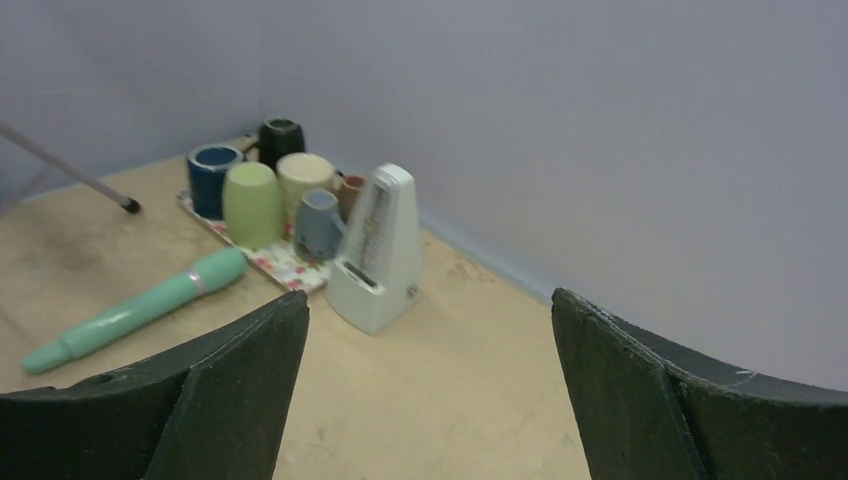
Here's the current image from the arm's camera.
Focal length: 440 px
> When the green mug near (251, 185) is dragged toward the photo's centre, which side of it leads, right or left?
right
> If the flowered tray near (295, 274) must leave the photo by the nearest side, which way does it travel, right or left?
left
